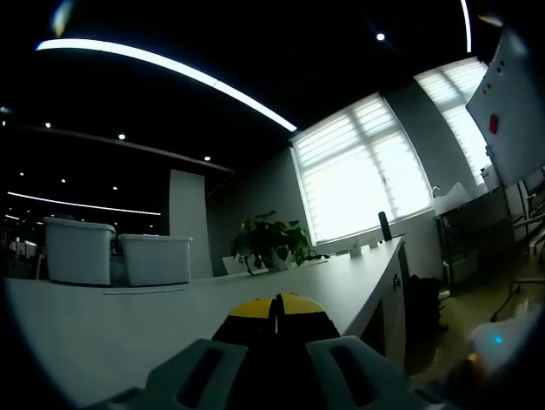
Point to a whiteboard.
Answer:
[514,108]

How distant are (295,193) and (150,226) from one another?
4.397m

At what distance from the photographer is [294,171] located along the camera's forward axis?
9.588 ft

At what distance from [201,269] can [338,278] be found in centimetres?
301.5

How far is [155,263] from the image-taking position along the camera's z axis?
27.84 inches

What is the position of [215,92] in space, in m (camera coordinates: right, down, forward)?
(-0.829, -1.602, 2.166)

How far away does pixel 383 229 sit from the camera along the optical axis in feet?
3.790

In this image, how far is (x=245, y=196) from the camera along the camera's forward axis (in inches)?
143.79

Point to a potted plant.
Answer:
(272, 241)

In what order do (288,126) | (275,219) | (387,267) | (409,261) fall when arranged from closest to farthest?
1. (387,267)
2. (409,261)
3. (288,126)
4. (275,219)

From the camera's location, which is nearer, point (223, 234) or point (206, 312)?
point (206, 312)

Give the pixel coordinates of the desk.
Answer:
[123, 334]

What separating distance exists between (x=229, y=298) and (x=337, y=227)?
2.248 meters

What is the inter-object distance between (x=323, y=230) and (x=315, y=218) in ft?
0.688

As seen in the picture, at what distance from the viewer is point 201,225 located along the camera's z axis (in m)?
3.172

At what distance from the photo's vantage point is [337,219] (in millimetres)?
2365

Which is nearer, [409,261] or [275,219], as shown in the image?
[409,261]

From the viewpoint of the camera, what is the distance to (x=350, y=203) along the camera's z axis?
7.440 ft

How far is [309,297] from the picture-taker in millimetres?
228

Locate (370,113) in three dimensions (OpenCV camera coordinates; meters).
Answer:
(1.423, -1.339, 2.143)
